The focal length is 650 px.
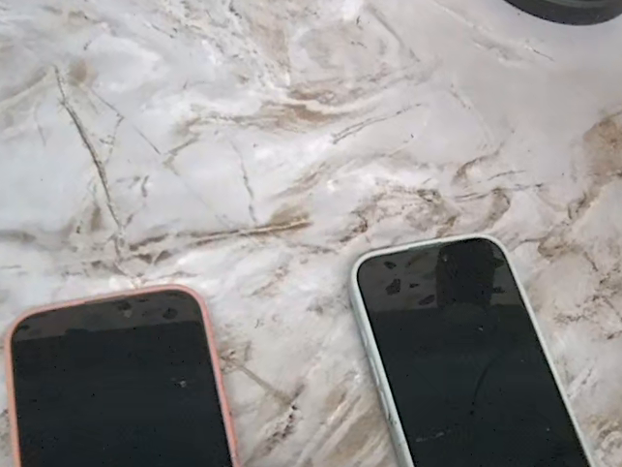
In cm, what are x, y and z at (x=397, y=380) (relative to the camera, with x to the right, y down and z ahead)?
(3.3, 5.3, 24.2)

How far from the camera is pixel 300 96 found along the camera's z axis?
330mm

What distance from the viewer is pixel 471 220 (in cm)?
30.1

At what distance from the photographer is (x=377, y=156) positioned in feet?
1.035

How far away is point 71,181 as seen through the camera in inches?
11.39

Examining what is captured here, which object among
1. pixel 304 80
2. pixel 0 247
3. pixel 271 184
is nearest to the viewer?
pixel 0 247

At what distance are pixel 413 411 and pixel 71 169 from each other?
0.562 feet

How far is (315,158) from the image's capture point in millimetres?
311

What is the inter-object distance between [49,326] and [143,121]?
0.106 m

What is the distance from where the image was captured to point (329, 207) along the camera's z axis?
0.970ft

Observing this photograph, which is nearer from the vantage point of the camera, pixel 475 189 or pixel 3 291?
pixel 3 291

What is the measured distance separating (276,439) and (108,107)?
162 millimetres

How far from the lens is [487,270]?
0.894 ft

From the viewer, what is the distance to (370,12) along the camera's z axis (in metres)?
0.369

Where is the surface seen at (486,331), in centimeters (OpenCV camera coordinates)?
(7.1, 3.8, 25.7)

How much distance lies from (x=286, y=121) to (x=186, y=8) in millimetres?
79

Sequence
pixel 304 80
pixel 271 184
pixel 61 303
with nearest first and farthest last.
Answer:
pixel 61 303
pixel 271 184
pixel 304 80

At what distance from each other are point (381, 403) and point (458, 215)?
0.097 metres

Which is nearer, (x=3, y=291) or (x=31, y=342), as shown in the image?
(x=31, y=342)

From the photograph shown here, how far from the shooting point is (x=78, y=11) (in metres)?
0.344

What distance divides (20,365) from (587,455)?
209 mm

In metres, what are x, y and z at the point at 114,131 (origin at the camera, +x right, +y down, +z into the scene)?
(-0.083, -0.037, 0.306)
